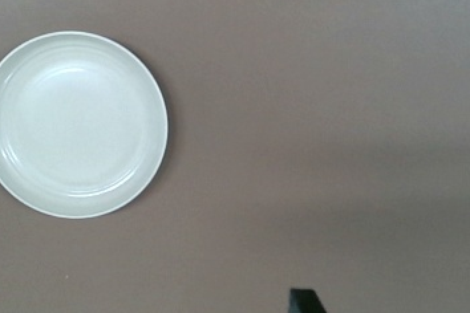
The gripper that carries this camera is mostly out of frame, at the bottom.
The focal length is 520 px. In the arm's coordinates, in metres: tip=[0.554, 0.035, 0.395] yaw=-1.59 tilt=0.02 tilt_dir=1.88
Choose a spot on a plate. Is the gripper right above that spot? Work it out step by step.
Plate: pixel (71, 112)
Going straight down, the gripper lands at: (169, 126)
Offset right in the picture ≈ -0.105 m
Offset up in the picture ≈ 0.015 m
Picture right, in the arm's axes = (cos(yaw), sin(yaw)) = (cos(-1.59), sin(-1.59)) = (-0.019, -1.000)
Picture up, in the arm's axes = (-sin(yaw), cos(yaw)) = (1.000, -0.019)
Move = offset right × picture right + offset up × picture up = -0.105 × (-0.019, -1.000) + 0.015 × (1.000, -0.019) = (0.017, 0.105) m
Target = tip + move = (0.554, 0.035) + (0.017, 0.105) = (0.571, 0.140) m
Length of the move = √(0.017² + 0.105²) = 0.106 m
Lined up (within 0.02 m)? 0.106 ≥ 0.02, so no
